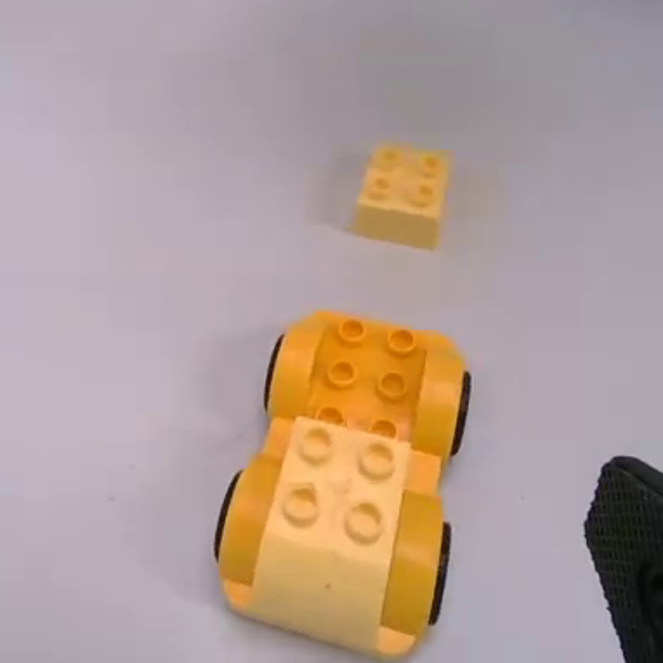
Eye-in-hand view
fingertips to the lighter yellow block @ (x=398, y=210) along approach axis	6.6 inches.
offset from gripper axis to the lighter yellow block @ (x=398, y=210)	Right 2.0 inches, down 1.0 inches.
